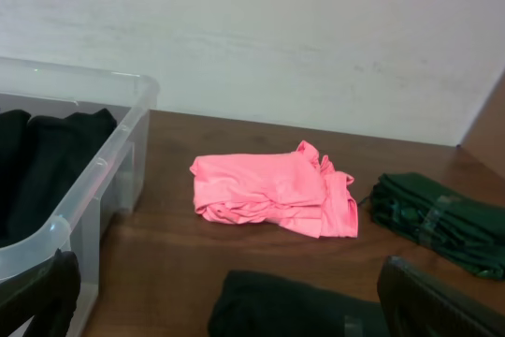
- fingertip-to-dark cloth at 269,305 lateral offset: Right: 3 cm.
- Image up/down needed from the tool axis for the dark cloth at 269,305: Down.
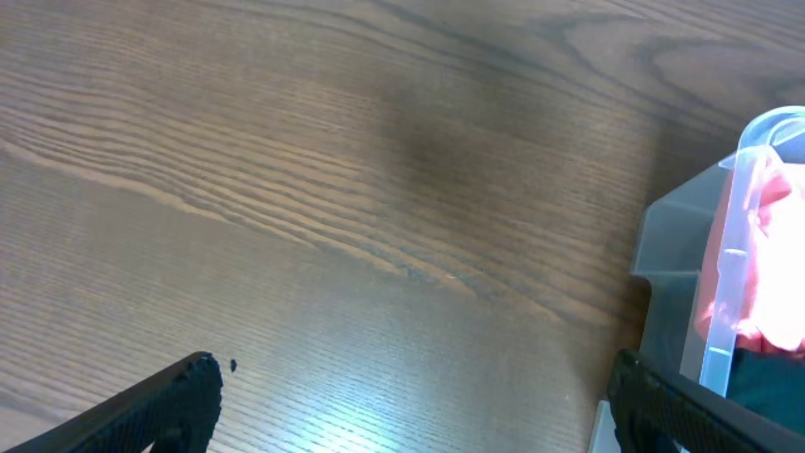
- fingertip-to-dark garment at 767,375 lateral offset: Right: 17 cm.
- Image up/down needed from the tool axis for the dark garment: Down.
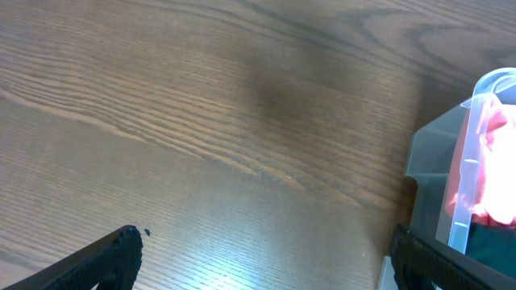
- fingertip-to-dark garment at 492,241 lateral offset: Right: 17 cm.
- Image up/down needed from the tool axis for the dark garment: Down.
